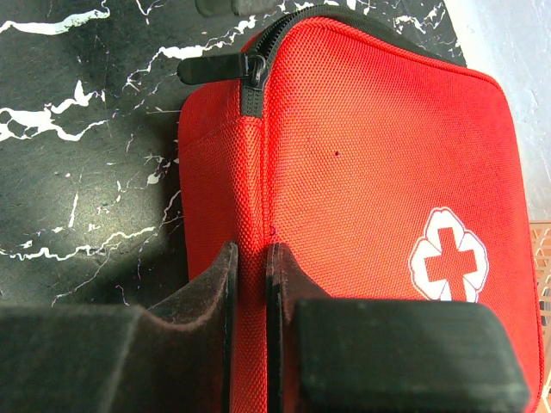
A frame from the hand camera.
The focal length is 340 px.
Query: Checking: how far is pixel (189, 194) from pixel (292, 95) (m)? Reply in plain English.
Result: The 3D distance between pixel (189, 194) and pixel (292, 95) comes to 0.070m.
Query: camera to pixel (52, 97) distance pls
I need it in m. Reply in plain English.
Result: Pixel (52, 97) is at a depth of 0.173m.
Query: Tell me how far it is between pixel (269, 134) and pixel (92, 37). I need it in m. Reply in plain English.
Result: As the crow flies, pixel (269, 134) to pixel (92, 37) is 0.124m.
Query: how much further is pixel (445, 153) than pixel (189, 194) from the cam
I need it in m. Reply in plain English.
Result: Taking pixel (189, 194) as the reference, pixel (445, 153) is farther away by 0.032m.
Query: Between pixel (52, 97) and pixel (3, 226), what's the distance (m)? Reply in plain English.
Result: Straight-line distance, pixel (52, 97) to pixel (3, 226): 0.069m.
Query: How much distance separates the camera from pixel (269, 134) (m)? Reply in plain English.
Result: From the lens, pixel (269, 134) is about 0.146m away.
